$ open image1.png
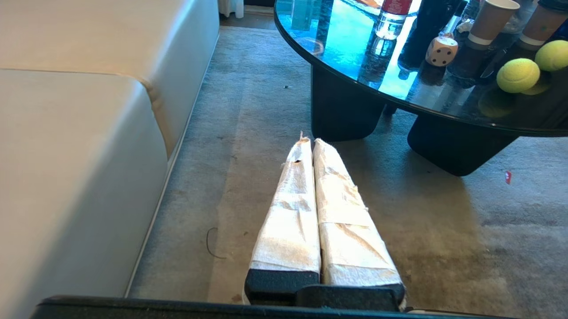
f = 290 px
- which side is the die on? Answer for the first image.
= right
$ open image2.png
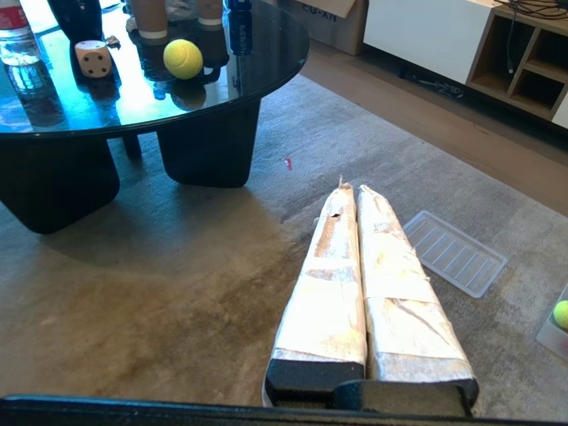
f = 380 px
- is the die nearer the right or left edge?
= left
